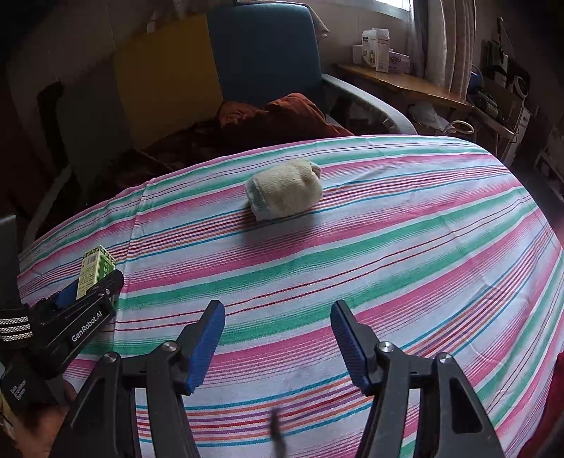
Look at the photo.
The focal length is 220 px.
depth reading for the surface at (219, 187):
10 inches.
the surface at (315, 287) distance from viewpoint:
7 inches.
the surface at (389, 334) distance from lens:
5 inches.
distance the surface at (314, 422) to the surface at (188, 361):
4 inches.
